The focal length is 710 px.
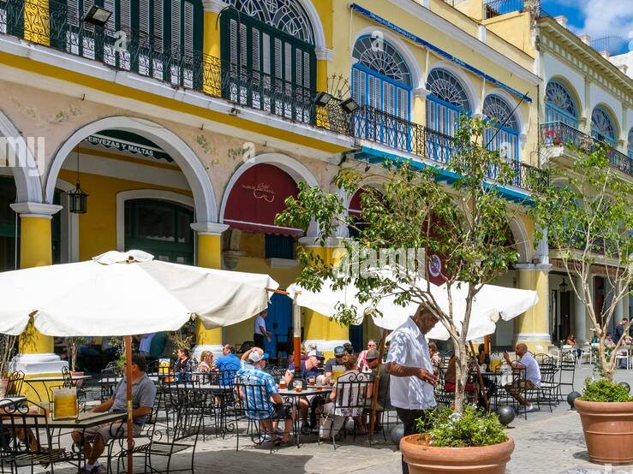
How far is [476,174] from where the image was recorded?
5838mm

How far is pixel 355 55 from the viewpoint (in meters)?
18.1

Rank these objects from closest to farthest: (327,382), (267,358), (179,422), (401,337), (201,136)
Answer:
1. (401,337)
2. (179,422)
3. (327,382)
4. (201,136)
5. (267,358)

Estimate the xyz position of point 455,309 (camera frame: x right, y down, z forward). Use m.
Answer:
(1.84, 0.96, 9.25)

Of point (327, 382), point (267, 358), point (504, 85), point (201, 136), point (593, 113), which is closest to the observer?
point (327, 382)

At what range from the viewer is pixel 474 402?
10.3 metres

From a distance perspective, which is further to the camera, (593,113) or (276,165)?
(593,113)

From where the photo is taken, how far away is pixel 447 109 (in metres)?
20.8

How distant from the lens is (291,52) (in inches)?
640

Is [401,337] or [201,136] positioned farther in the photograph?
[201,136]

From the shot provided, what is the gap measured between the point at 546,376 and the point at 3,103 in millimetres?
11349

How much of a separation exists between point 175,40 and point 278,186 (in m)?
3.65

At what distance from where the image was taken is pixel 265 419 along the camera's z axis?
8887 mm

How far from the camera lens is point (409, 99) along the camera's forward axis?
1954cm

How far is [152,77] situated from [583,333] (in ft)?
68.2

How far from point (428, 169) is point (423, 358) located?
1.57 metres

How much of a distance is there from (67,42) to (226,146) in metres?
3.46

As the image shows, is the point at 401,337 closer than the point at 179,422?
Yes

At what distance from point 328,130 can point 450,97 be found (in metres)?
6.15

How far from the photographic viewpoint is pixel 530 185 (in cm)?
853

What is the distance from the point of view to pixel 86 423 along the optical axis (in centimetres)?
616

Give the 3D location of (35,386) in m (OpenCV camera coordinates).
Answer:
(-4.31, 2.32, 11.18)

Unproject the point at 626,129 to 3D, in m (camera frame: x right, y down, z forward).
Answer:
(13.22, -4.60, 29.76)
